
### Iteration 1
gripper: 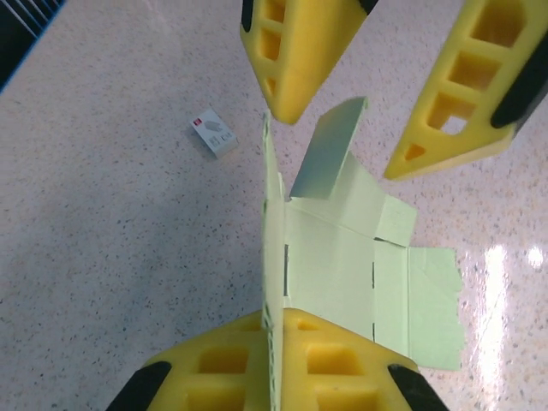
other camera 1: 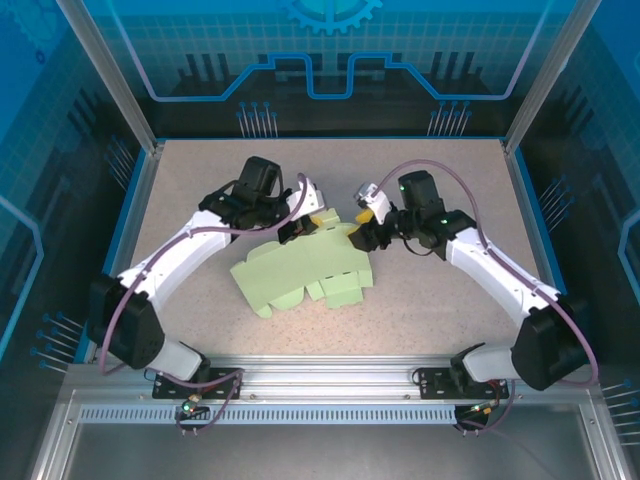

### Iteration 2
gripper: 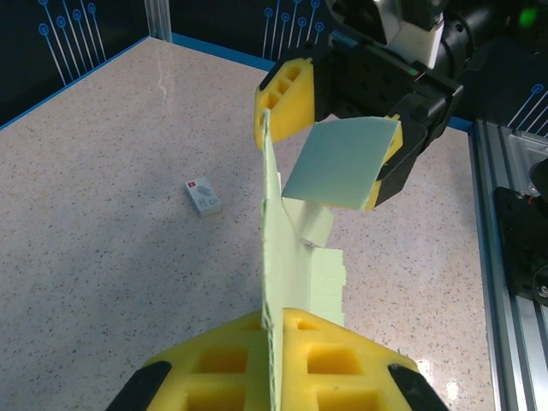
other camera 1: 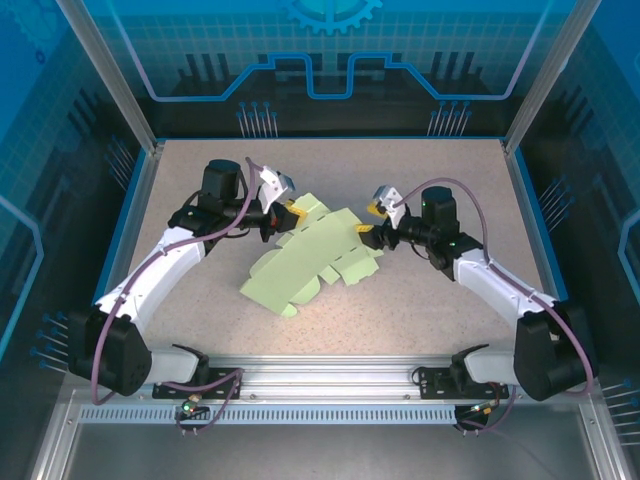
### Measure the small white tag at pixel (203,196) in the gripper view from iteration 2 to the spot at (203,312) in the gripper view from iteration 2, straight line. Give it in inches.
5.9 inches.

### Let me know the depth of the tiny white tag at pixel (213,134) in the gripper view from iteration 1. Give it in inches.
14.5 inches.

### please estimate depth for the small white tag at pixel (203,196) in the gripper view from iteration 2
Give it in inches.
17.1 inches.

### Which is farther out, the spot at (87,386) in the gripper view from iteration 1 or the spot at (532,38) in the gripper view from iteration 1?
The spot at (87,386) in the gripper view from iteration 1.

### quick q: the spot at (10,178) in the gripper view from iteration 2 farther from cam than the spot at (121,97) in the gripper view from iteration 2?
No.

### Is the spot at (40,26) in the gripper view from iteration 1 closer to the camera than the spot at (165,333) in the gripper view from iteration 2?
No.

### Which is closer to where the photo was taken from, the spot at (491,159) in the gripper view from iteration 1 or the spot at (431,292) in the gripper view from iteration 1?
The spot at (431,292) in the gripper view from iteration 1.

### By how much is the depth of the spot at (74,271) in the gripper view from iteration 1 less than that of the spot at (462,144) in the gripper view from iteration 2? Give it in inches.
11.2 inches.

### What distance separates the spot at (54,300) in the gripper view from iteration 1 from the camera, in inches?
12.7 inches.

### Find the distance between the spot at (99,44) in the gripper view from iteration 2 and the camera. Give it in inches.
25.2 inches.

